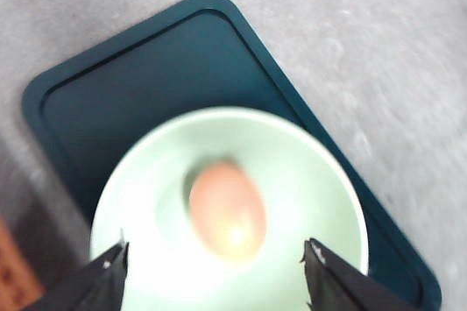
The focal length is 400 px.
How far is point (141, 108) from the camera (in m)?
0.269
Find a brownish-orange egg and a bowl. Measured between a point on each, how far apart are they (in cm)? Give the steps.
Brownish-orange egg: pixel (227, 212), depth ≈ 23.9 cm
Bowl: pixel (341, 201), depth ≈ 21.9 cm
Difference across the image ≈ 6.3 cm
Depth difference = 23.9 - 21.9 = 2.0 cm
Total distance = √(difference across the image² + depth difference²) = √(6.3² + 2.0²) = 6.6 cm
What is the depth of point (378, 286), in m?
0.097
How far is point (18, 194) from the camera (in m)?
0.249
